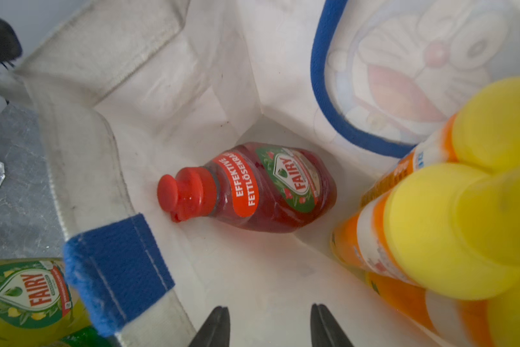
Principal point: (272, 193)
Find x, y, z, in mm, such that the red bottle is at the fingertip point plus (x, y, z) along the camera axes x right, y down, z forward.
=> (-5, -55, 90)
